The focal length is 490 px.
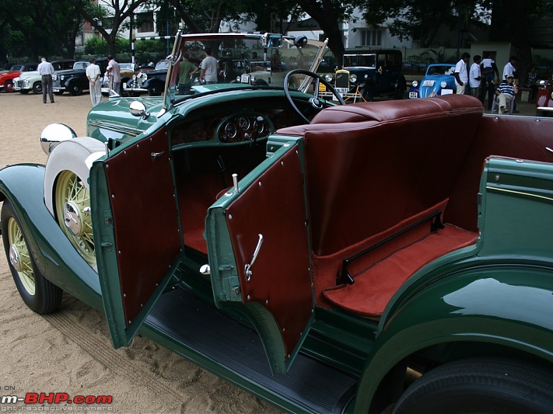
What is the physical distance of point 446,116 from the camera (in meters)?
2.45

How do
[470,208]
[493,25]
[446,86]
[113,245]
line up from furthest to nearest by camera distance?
[493,25]
[446,86]
[470,208]
[113,245]

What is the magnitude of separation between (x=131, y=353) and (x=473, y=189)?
7.72 feet

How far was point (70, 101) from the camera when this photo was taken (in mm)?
18018

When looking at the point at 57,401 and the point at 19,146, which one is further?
the point at 19,146

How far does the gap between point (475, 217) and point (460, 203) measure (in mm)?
123

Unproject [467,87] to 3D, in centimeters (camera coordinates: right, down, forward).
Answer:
(581, -364, 1481)

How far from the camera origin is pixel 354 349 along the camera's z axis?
213 centimetres

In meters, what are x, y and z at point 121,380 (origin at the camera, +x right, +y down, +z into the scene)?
(-0.87, 0.97, 2.74)

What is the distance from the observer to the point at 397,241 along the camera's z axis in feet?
9.32

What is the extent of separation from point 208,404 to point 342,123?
5.07 ft

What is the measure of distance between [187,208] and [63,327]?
1.17 metres

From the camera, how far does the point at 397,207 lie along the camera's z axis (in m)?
2.64

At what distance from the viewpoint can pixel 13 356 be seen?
299cm

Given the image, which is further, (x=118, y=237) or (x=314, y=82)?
(x=314, y=82)

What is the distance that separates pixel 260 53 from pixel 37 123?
34.3 ft

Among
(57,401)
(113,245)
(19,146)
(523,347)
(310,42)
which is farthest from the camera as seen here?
(19,146)

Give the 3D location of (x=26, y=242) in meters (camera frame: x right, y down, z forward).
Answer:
(-1.65, 0.24, 3.22)

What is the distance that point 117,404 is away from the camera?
2.55 meters

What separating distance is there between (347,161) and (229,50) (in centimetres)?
200

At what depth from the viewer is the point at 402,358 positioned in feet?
5.28

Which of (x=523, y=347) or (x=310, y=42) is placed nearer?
(x=523, y=347)

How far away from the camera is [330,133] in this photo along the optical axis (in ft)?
6.76
